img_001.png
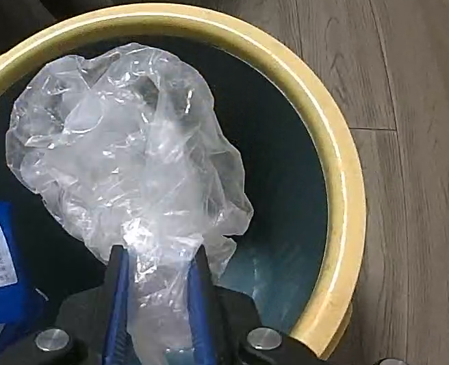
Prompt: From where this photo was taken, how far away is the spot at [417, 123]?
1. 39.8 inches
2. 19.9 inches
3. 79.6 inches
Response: 2

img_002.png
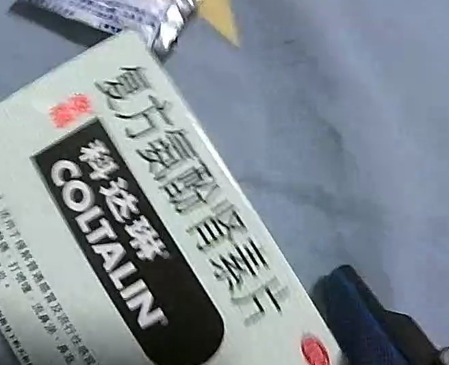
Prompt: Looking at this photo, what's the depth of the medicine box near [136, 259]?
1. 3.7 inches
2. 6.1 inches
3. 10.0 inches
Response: 1

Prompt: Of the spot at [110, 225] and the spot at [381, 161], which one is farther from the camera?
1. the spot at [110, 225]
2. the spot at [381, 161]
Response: 2

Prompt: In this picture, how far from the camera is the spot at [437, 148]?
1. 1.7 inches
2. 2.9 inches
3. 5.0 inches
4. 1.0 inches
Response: 3

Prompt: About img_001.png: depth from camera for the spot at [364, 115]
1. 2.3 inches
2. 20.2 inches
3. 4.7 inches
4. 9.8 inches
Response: 2

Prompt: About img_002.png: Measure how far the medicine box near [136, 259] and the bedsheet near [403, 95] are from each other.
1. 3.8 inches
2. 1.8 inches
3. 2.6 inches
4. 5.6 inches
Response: 1

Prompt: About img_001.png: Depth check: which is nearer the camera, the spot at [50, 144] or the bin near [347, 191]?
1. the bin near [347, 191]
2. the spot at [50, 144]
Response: 2

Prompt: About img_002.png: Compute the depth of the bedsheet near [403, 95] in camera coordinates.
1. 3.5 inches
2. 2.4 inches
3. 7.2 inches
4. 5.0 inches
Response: 4

